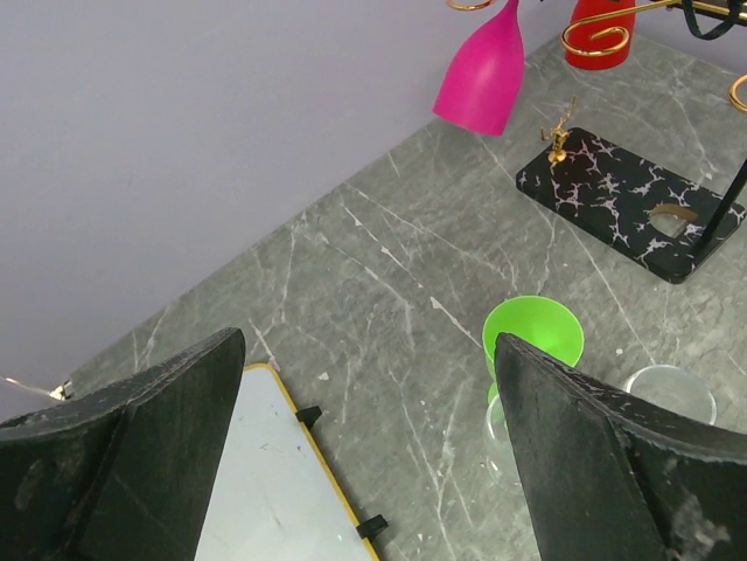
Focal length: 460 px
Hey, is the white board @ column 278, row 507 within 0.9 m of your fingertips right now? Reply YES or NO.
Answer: YES.
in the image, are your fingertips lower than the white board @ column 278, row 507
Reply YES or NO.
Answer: NO.
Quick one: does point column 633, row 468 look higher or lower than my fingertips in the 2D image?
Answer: Lower.
